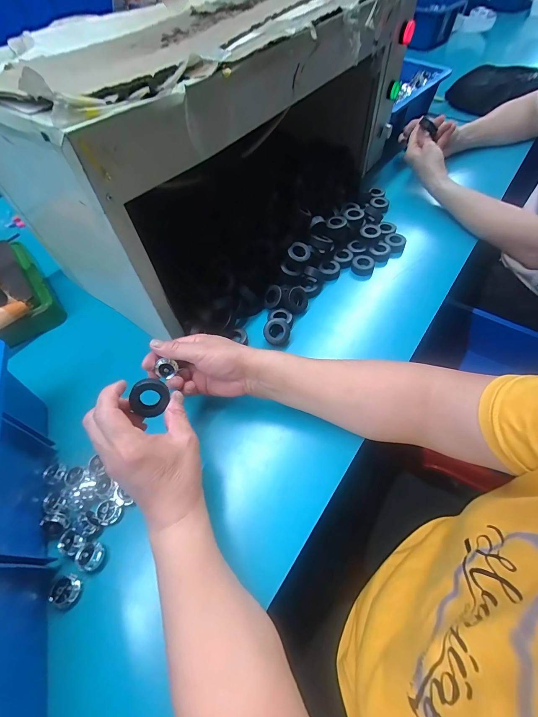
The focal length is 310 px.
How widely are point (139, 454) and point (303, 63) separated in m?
0.542

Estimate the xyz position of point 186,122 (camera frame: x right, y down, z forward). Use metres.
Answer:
(-0.082, -0.234, 0.307)

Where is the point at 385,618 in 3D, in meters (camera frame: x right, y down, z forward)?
(0.115, 0.256, 0.305)

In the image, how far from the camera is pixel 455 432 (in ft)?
1.002

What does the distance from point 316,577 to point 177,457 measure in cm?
36.2

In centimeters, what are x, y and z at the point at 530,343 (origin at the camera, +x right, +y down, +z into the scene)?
(58.1, -3.3, 68.9)

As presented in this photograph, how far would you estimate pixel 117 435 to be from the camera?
25.3cm

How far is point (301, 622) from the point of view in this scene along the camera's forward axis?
444 mm

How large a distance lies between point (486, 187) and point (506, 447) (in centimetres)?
94.1

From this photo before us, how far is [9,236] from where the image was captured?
26.31 inches

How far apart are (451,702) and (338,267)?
0.495 meters

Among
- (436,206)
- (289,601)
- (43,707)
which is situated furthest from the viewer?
(436,206)

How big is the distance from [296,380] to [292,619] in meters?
0.367

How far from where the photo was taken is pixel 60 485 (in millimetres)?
343

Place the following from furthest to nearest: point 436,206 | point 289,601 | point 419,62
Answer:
point 419,62
point 436,206
point 289,601

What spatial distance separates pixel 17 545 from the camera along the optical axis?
0.959 ft

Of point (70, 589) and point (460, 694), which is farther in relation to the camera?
point (70, 589)

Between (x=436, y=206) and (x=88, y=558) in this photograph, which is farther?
(x=436, y=206)

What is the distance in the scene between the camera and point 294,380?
343 mm

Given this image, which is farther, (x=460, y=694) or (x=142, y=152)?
(x=142, y=152)

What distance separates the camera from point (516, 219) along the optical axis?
52.1 centimetres

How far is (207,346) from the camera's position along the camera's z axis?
34.2 centimetres

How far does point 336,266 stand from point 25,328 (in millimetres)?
500
